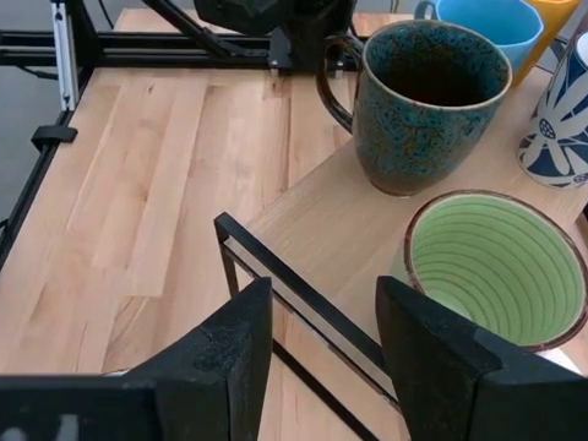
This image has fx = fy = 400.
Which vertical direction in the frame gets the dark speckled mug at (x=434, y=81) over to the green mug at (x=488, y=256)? down
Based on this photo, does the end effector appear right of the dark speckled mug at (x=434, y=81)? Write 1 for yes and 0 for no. 0
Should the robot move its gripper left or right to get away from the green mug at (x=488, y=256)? left
